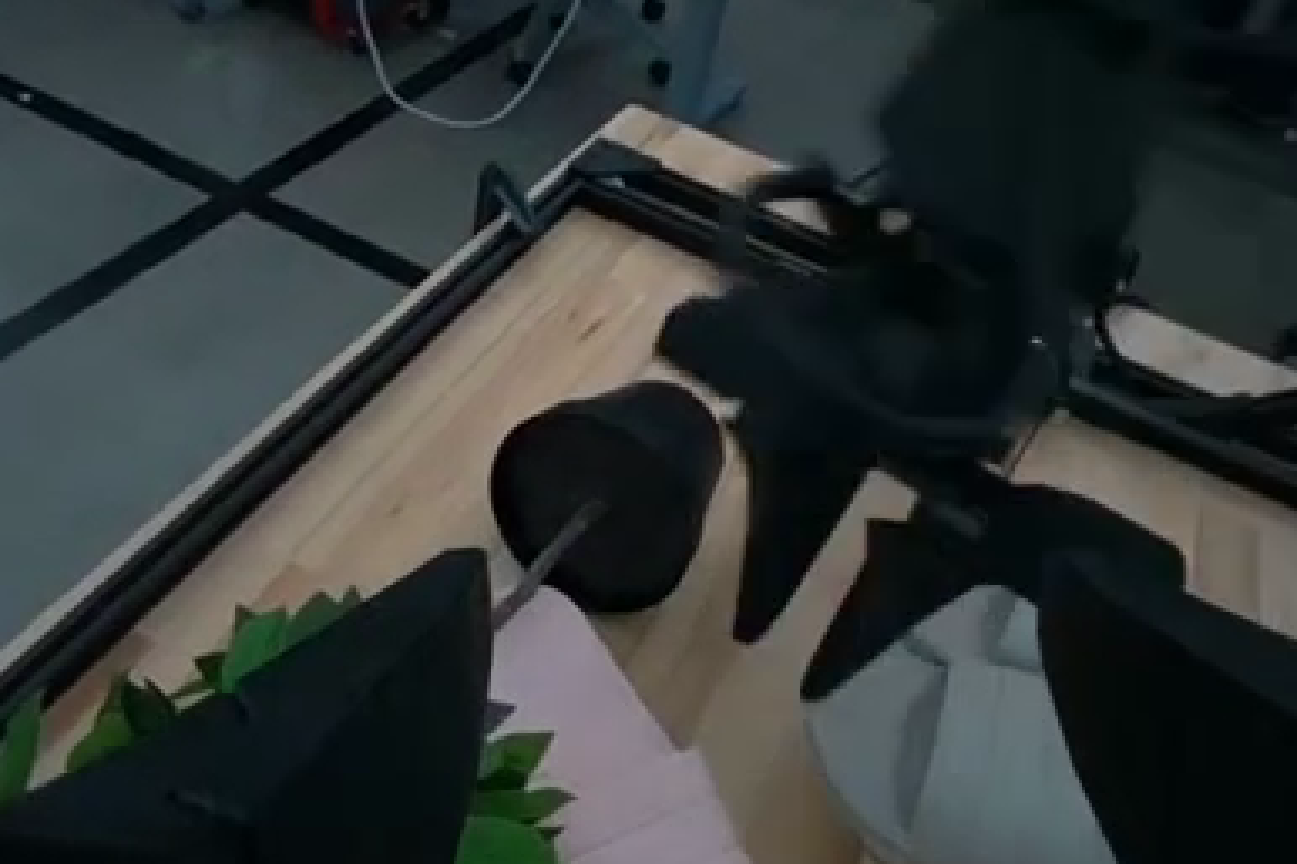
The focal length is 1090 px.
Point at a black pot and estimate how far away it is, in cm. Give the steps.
Location: (623, 448)
Edges: (492, 495), (710, 495)
Size in the image = 710 − 492 = 218 px
True size ≈ 12.3 cm
Depth = focal length × true size / size in the image = 1090 × 12.3 / 218 = 61.5 cm
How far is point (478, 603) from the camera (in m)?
0.101
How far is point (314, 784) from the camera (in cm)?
6.6
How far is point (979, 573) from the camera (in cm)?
32.0
